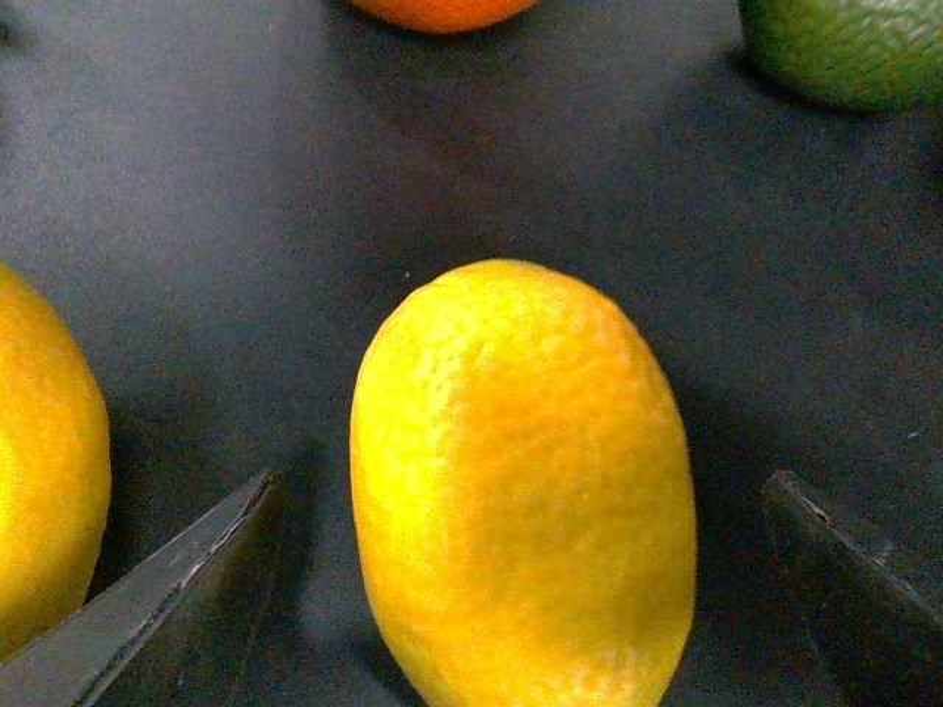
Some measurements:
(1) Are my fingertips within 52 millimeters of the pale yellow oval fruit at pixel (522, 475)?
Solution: Yes
